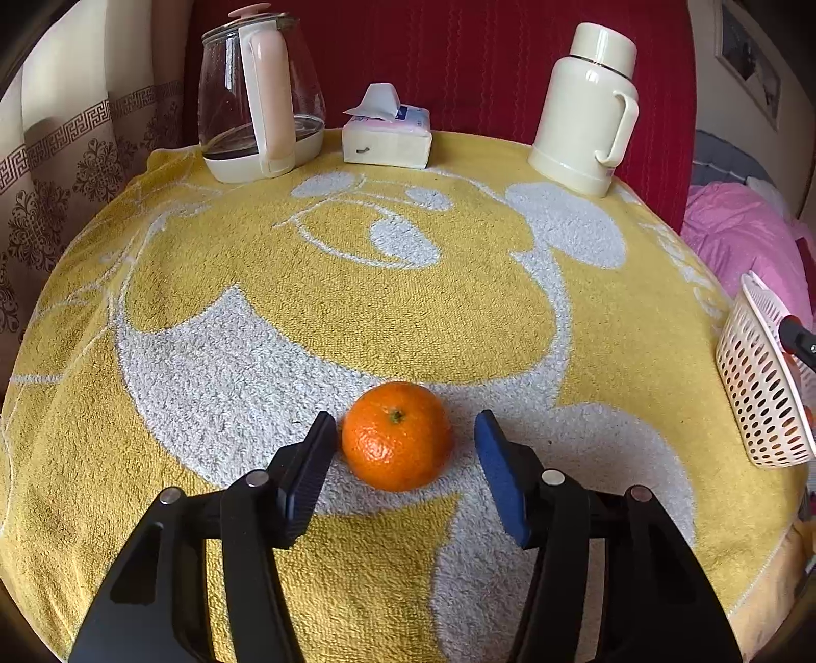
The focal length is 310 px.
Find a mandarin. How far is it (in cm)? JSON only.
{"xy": [397, 436], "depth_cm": 9.3}
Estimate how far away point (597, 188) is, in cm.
32.0
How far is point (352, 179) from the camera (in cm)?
26.6
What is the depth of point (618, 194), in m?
0.356
